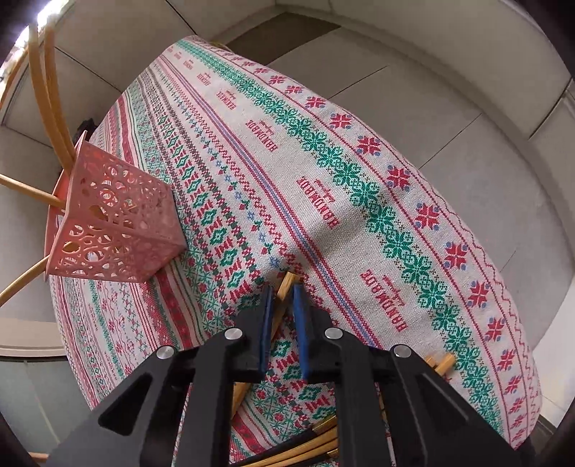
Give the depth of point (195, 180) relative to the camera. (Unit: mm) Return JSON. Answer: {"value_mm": 167}
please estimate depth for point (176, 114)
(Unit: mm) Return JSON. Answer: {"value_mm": 197}
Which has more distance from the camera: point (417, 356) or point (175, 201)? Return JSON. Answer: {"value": "point (175, 201)"}
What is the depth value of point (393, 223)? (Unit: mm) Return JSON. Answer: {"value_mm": 111}
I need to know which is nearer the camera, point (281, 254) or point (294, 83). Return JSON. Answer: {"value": "point (281, 254)"}
